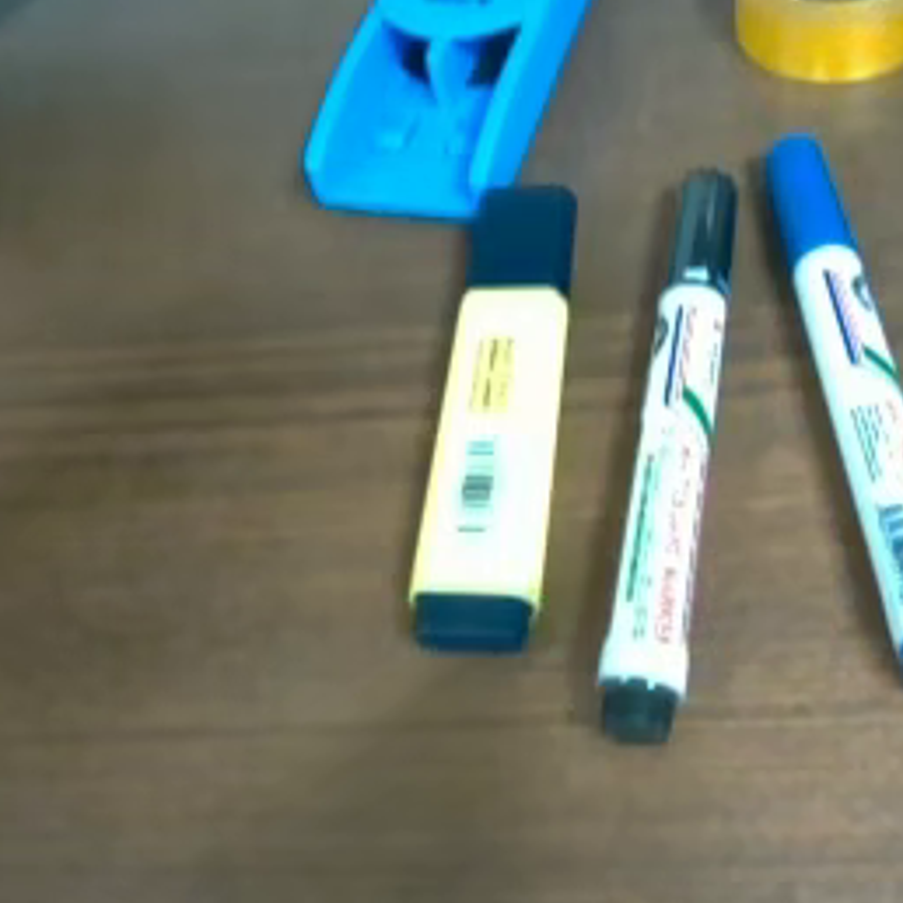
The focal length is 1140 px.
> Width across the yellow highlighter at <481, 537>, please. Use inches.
Probably around 0.9 in.
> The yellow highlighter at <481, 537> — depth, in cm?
I'd say 22.2 cm.
